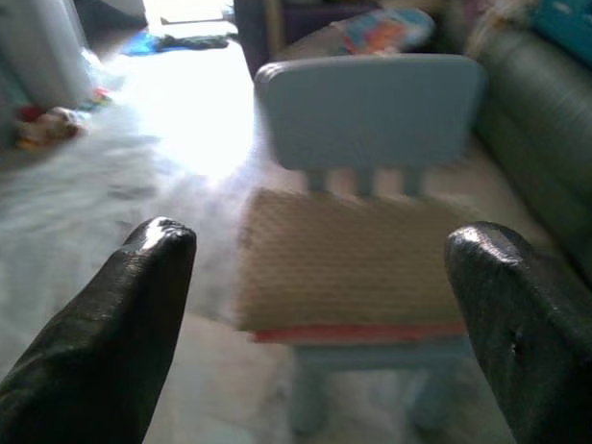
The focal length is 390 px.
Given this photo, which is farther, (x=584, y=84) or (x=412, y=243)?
(x=584, y=84)

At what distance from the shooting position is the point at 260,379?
36.06 inches

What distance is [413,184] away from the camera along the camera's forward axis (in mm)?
745

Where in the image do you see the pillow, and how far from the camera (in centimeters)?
(356,259), 61.5 centimeters

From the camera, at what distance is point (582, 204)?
37.23 inches

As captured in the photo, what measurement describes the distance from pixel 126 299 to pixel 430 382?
78.7cm

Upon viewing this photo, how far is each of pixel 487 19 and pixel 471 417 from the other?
1.248 m

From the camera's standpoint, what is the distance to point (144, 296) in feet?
0.235

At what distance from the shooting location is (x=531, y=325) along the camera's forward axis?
69mm

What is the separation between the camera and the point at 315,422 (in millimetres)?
822

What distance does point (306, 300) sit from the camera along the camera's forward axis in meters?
0.576

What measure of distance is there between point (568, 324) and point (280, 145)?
2.134ft

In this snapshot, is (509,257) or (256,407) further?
(256,407)

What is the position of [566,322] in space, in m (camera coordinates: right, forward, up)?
(0.043, 0.063, -0.016)

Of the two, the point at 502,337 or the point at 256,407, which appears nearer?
the point at 502,337

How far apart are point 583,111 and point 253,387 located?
3.305 feet

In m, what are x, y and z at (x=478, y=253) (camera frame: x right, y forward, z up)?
(0.041, 0.087, -0.007)

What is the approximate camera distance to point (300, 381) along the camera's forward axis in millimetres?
729
